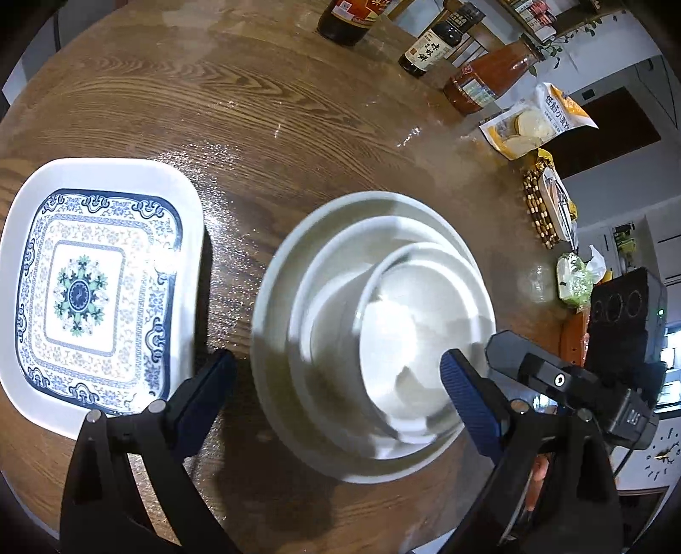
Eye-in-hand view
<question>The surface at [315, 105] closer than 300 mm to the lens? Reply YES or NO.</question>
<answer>YES.</answer>
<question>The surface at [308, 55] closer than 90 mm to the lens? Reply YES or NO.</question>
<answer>NO.</answer>
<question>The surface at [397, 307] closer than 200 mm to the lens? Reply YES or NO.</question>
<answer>YES.</answer>
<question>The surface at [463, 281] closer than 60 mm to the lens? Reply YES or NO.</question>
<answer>NO.</answer>
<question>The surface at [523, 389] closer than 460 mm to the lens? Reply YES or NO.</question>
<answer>YES.</answer>
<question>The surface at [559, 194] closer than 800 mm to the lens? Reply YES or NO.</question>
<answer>YES.</answer>
